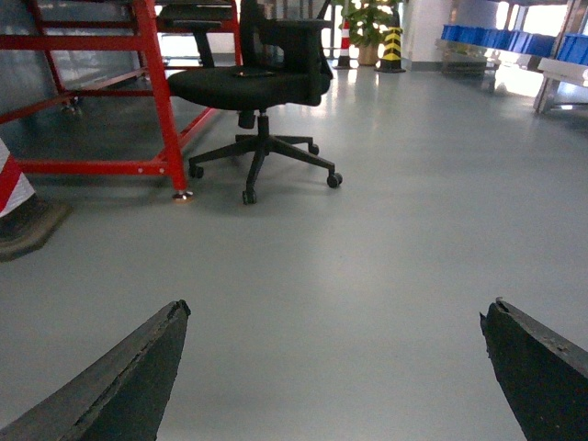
Prompt: Is the distance from the camera to the spot at pixel (284, 90) greater than the distance to the spot at pixel (562, 390)? Reply YES or NO.
Response: YES

Prompt: Could you check which is nearer to the camera, the spot at pixel (141, 391) or the spot at pixel (248, 20)?
Response: the spot at pixel (141, 391)

Prompt: Could you estimate how much farther the spot at pixel (291, 15) is from the camera than the spot at pixel (126, 408)? Roughly is fine. Spell it out.
Response: one hundred thirty-nine centimetres

Prompt: What's the straight distance from the spot at pixel (284, 90) over to the spot at pixel (126, 408)? Roughly is fine. Spell it out.
Response: one hundred twenty-seven centimetres

Prompt: depth of the spot at pixel (209, 174)
Roughly is fine. Spell it out.
Response: one hundred sixty-seven centimetres

Prompt: How far are the spot at pixel (209, 174) and the spot at pixel (562, 390) from each other? Roughly is fine. Spell it out.
Response: one hundred sixty-nine centimetres

